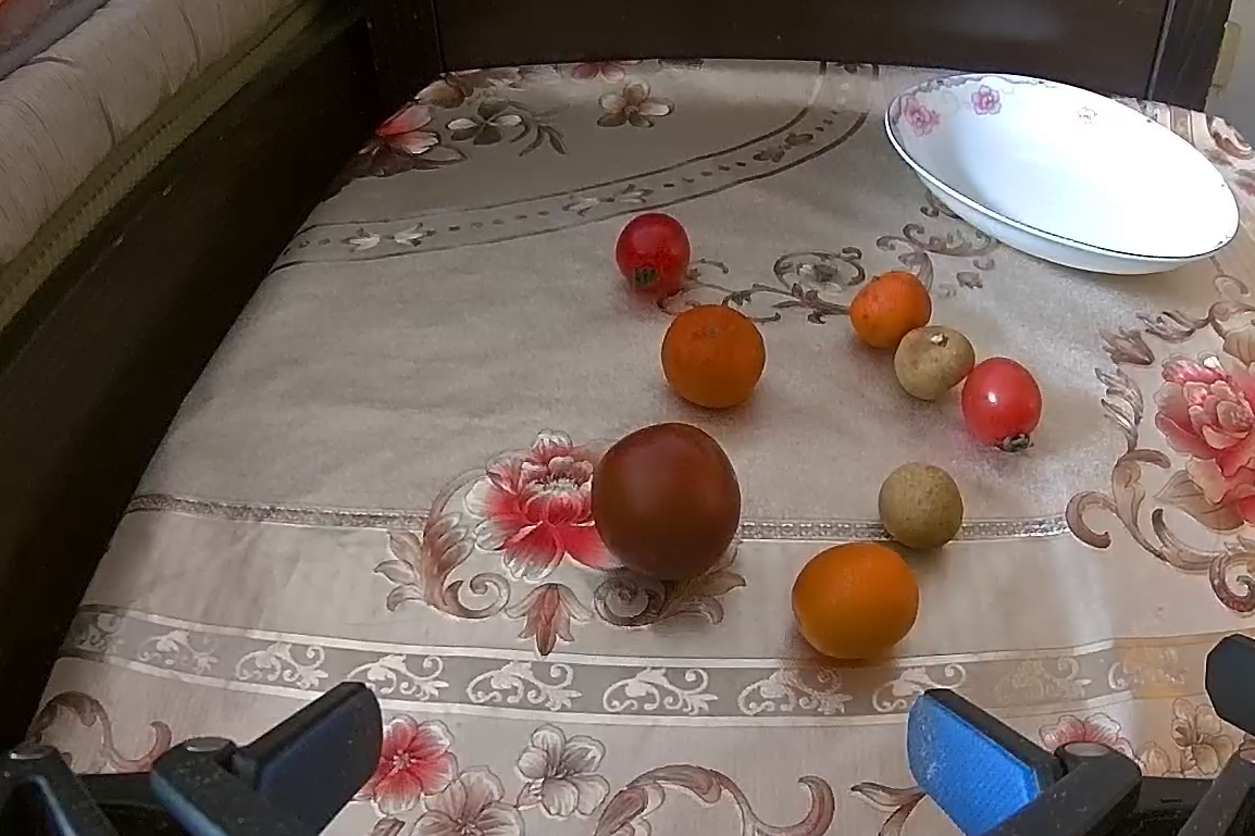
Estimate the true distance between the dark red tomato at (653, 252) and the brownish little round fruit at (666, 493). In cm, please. 13.2
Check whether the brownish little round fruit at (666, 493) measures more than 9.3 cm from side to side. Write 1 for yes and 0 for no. 0
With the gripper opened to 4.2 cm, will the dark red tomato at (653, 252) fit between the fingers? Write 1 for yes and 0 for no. 1
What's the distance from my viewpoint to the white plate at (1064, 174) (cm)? 36.6
